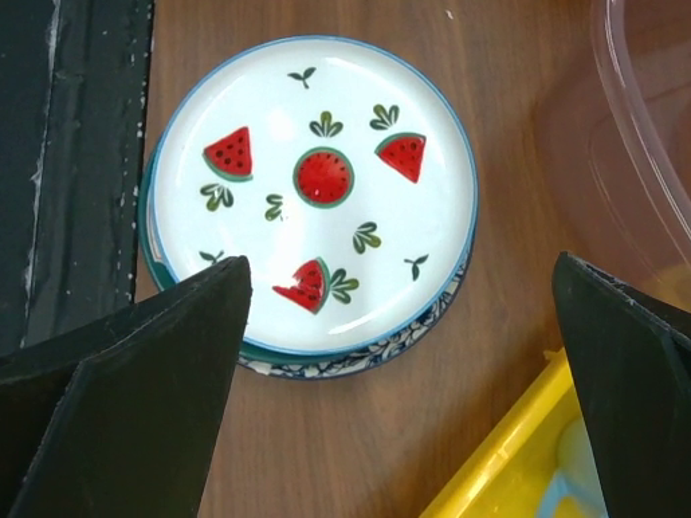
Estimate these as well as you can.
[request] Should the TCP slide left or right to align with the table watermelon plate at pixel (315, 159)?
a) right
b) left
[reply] b)
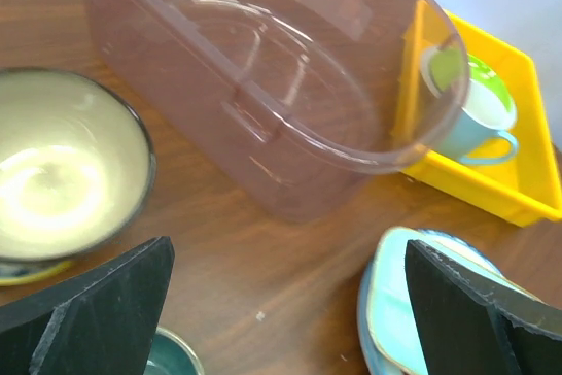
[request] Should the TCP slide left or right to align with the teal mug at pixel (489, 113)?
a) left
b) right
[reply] b)
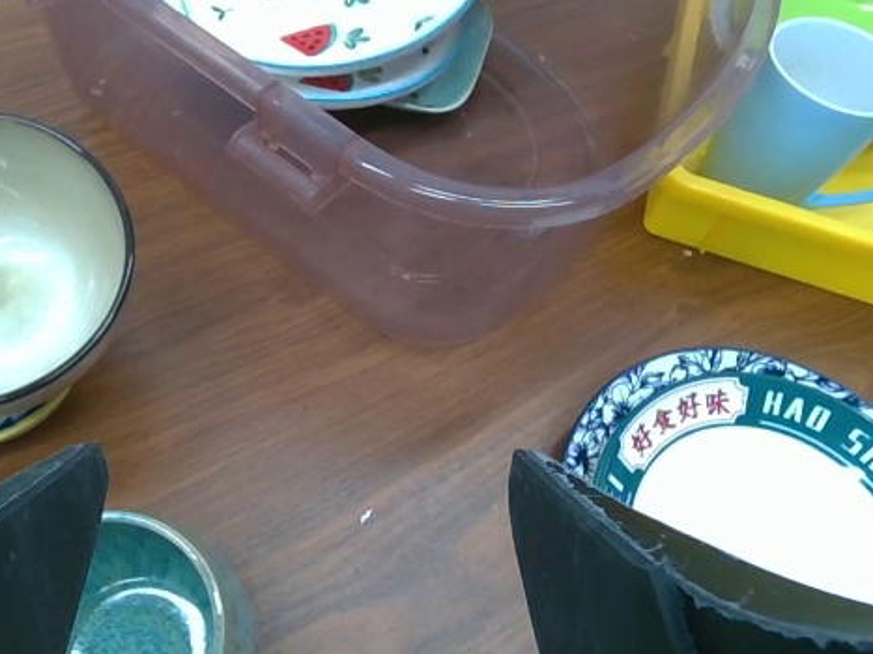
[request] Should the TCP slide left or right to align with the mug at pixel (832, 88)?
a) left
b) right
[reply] b)
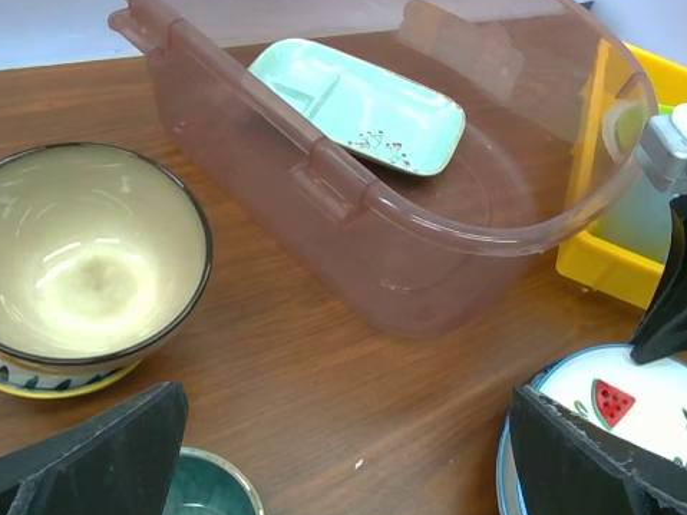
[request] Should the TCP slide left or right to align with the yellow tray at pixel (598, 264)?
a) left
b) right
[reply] b)
